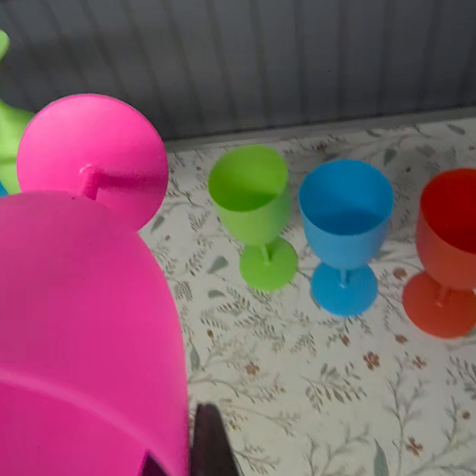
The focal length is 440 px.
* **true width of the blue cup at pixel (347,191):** 7 centimetres.
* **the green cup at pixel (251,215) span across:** 7 centimetres.
